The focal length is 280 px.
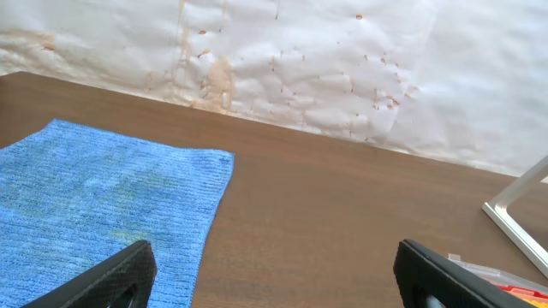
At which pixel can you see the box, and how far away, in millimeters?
[496,275], 345 millimeters

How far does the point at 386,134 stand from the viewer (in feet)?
2.050

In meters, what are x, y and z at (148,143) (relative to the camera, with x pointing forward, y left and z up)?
(0.448, 0.193, 0.019)

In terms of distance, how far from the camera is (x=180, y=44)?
0.559 m

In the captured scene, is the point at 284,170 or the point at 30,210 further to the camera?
the point at 284,170

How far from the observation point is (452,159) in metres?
0.649

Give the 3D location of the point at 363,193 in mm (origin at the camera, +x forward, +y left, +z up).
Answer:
(457, -157, -64)

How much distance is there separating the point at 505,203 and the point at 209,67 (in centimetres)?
60.1

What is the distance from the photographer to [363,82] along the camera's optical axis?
0.576 metres

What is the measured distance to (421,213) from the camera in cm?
44.3

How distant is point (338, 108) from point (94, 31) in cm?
52.7

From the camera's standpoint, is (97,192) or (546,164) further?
(546,164)

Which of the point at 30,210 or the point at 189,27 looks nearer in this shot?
the point at 30,210

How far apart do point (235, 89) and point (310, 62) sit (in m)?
0.166

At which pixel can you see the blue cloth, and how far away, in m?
[94, 213], 0.306 m

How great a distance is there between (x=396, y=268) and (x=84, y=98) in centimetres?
62.8

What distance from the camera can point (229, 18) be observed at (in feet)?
1.752

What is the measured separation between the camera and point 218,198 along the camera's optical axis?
36.8 centimetres

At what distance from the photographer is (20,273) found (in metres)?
0.236
